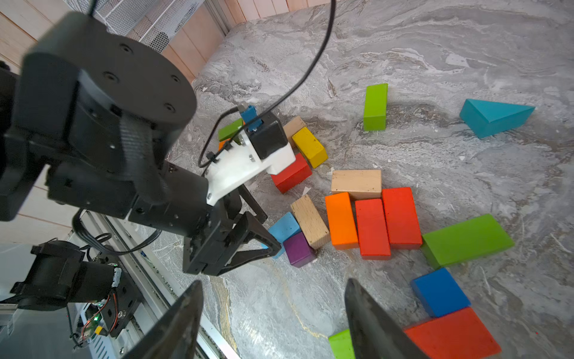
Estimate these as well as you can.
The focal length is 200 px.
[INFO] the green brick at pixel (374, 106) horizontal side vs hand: Right.
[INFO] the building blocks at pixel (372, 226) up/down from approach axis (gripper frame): Down by 6.0 cm.
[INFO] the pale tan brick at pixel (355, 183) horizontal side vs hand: Right.
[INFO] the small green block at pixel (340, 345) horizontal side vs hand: Right.
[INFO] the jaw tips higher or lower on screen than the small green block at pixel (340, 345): Higher.
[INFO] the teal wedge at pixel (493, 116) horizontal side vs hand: Right.
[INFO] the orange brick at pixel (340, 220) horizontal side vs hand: Right.
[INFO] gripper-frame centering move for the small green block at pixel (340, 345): Right by 6.3 cm, down by 13.6 cm.
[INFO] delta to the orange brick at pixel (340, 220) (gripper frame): Right by 7.8 cm, down by 6.5 cm, forward by 13.5 cm.
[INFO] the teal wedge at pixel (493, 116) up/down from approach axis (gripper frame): Up by 4.4 cm.
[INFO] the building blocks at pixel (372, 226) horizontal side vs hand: Right.
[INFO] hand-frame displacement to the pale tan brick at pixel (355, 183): Right by 10.1 cm, down by 3.4 cm, forward by 16.5 cm.
